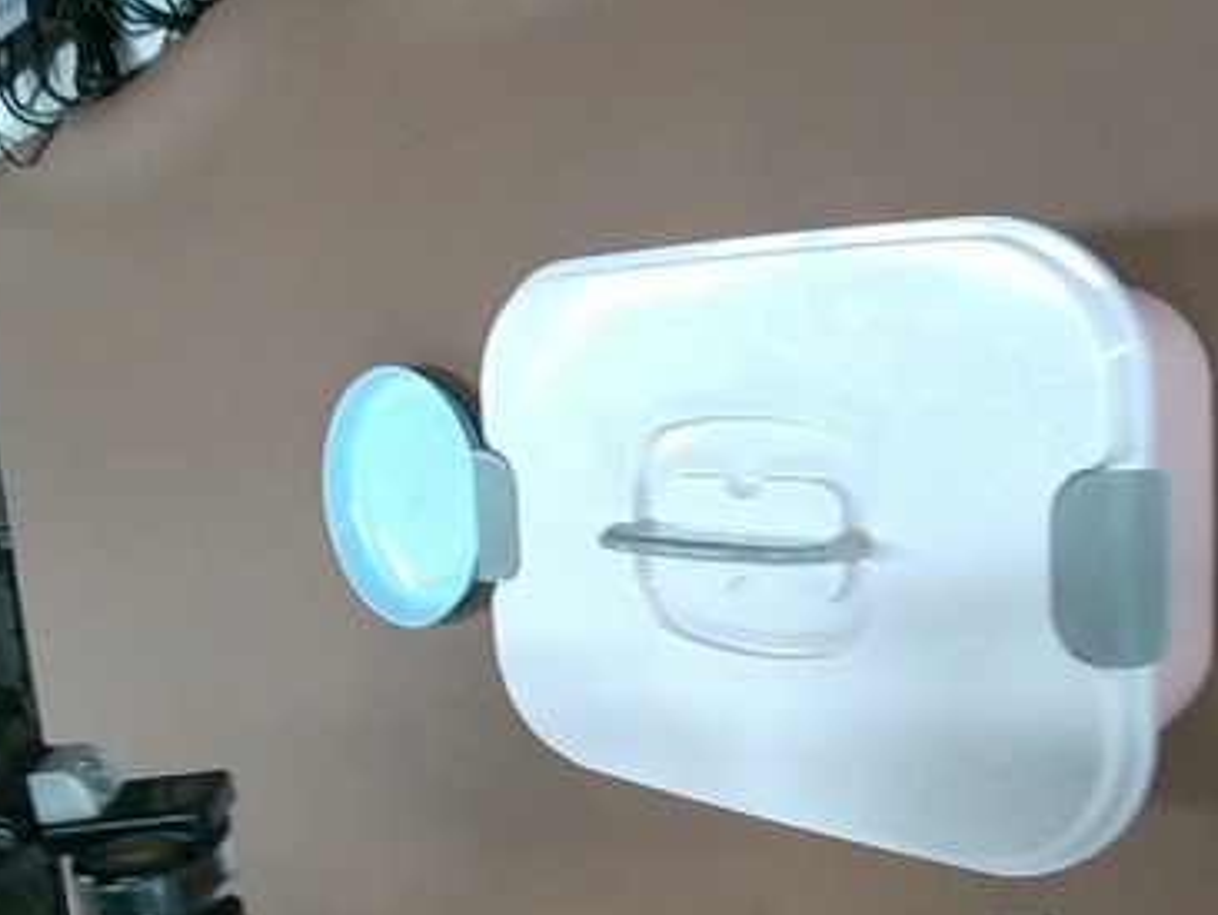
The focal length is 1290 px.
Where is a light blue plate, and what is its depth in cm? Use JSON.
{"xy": [401, 470], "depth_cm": 90.8}
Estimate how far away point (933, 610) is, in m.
0.47
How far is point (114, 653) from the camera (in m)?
1.28
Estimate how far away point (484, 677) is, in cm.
88.8
